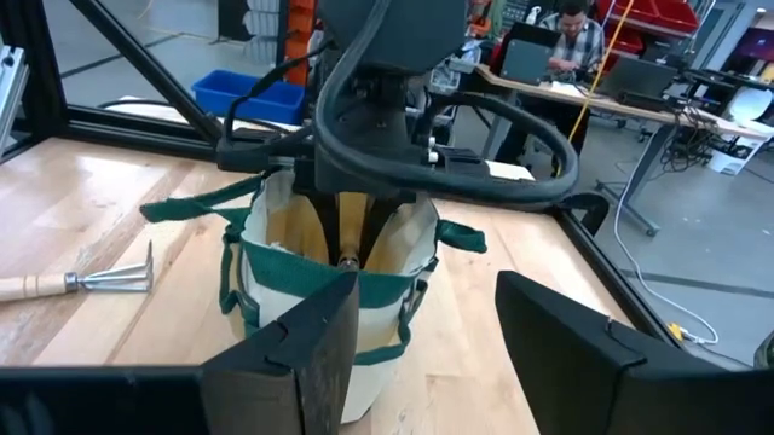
Since the wooden tool handle at (33, 285) won't move, the bag at (278, 259) must go to the left in the image to meet it.
best vertical move in the frame to get closer to the wooden tool handle at (33, 285): down
toward the wooden tool handle at (33, 285), the camera-relative depth direction for the bag at (278, 259): farther
